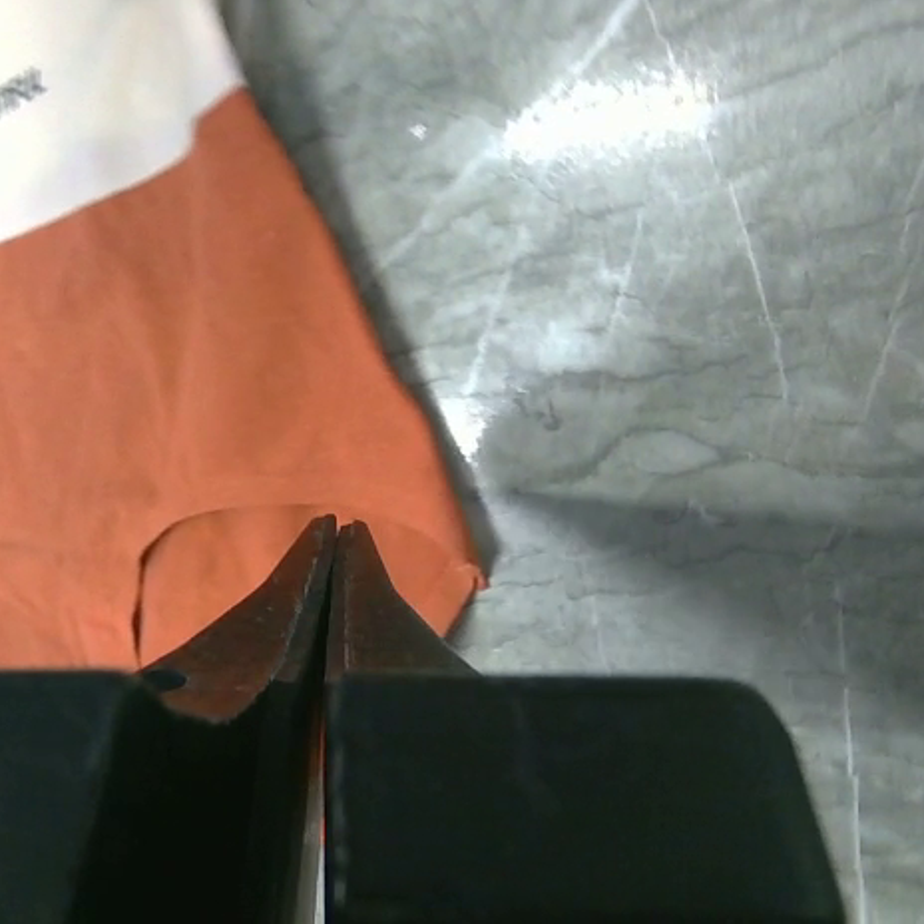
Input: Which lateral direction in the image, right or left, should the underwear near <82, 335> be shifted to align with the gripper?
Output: right
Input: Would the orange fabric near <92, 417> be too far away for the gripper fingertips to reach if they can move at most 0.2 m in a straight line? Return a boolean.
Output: False
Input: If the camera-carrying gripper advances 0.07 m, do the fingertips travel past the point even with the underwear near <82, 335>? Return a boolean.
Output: False
